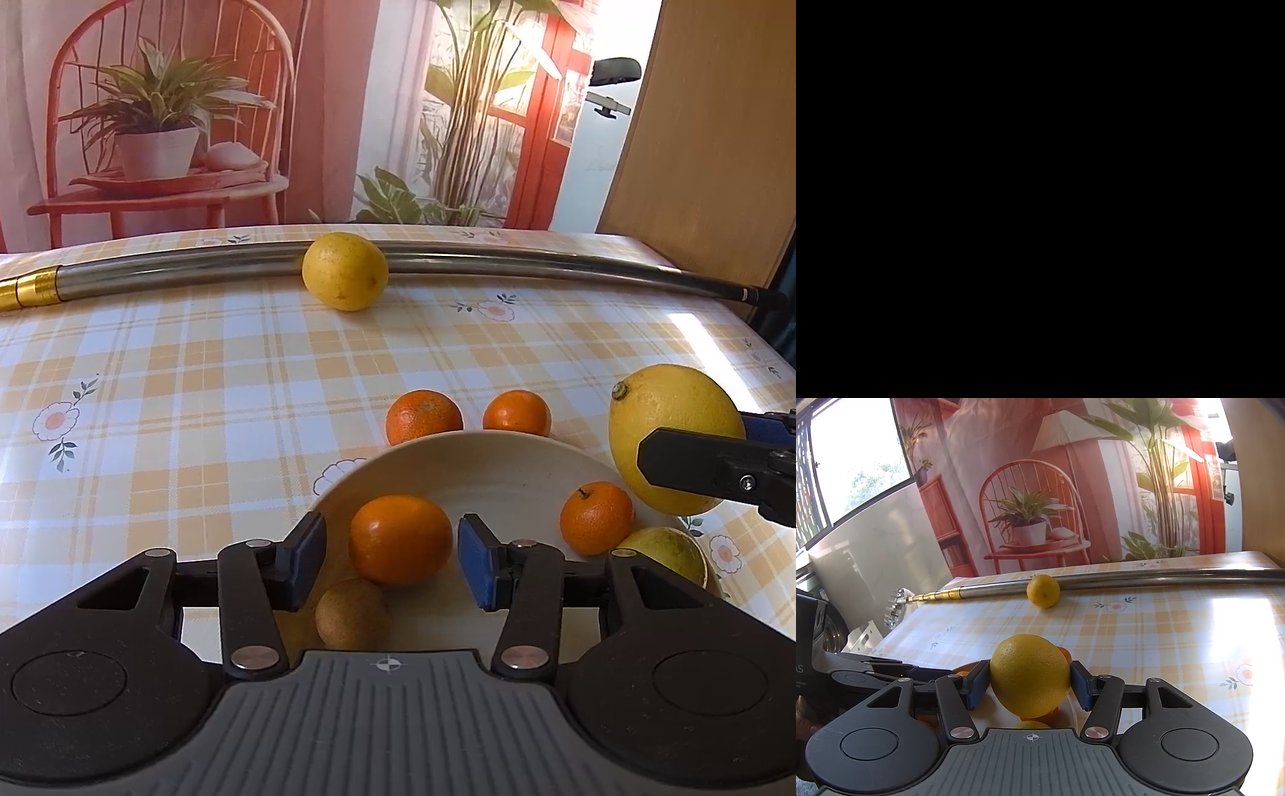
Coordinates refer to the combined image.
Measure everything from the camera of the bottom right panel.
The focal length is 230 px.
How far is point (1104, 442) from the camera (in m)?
0.530
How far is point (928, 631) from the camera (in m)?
0.440
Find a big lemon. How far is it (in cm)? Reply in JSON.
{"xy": [1030, 675], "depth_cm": 11.4}
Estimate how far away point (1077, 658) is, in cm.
26.7
